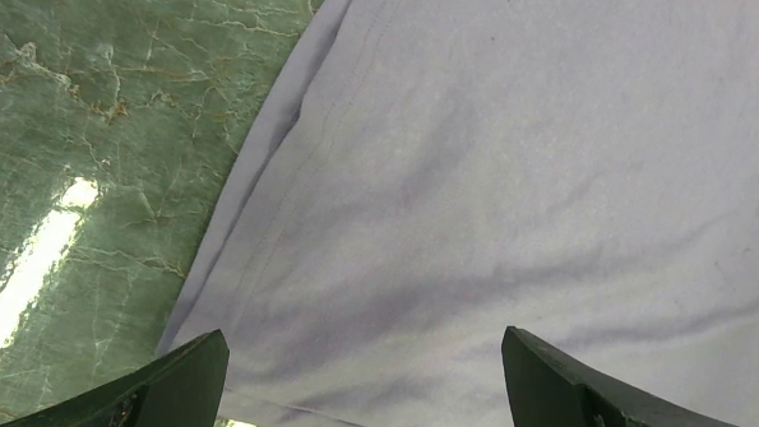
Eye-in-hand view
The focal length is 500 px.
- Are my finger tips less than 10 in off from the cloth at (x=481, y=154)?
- yes
